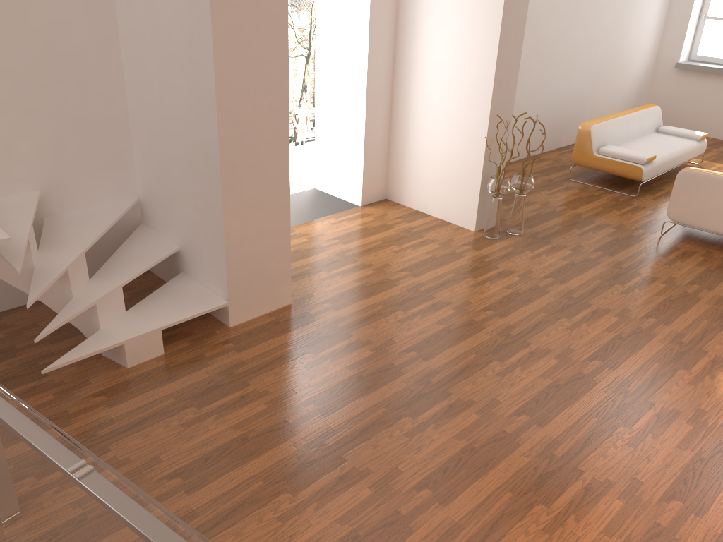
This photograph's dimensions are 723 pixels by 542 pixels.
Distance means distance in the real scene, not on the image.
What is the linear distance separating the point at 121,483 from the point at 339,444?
4.67 feet

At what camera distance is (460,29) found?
5.19m

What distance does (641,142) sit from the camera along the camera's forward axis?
745 centimetres

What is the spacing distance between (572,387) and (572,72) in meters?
5.76

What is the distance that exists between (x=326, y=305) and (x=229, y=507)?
1845mm

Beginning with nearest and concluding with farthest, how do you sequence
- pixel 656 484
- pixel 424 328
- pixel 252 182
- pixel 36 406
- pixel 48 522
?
pixel 48 522 → pixel 656 484 → pixel 36 406 → pixel 252 182 → pixel 424 328

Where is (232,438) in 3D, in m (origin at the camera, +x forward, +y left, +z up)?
(3.10, 0.64, -0.83)

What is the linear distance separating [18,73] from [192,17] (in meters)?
1.19

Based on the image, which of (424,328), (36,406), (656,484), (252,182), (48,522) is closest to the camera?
(48,522)

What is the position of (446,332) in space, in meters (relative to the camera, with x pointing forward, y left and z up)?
(4.08, -0.55, -0.40)

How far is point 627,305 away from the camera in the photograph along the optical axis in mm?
4529

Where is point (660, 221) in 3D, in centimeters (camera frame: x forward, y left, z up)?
(612, -293, 49)

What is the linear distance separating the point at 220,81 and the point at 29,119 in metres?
1.34

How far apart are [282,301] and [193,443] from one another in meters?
1.41

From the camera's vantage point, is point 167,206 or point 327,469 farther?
point 167,206

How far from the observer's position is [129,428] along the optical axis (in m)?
3.14

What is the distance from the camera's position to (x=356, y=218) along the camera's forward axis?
19.2 ft

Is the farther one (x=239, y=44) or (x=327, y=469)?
(x=239, y=44)

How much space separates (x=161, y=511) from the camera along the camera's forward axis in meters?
1.74

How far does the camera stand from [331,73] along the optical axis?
5.96 metres

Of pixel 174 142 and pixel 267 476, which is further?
pixel 174 142

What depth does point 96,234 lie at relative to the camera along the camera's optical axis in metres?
3.87

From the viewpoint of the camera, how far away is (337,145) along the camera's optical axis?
619 centimetres
